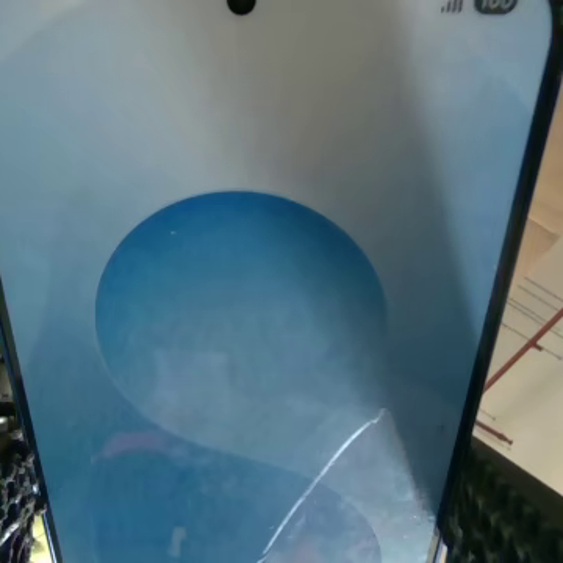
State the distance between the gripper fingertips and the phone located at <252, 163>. Around 0.057 metres to the phone located at <252, 163>.
